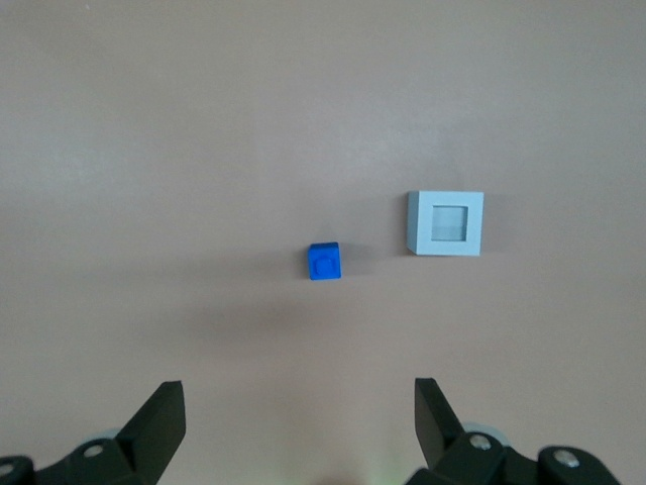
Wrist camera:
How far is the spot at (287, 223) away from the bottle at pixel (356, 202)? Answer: I don't see any bottle in this image.
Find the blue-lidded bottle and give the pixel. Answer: I can't tell, because I don't see any blue-lidded bottle.
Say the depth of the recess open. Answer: 0.553 meters
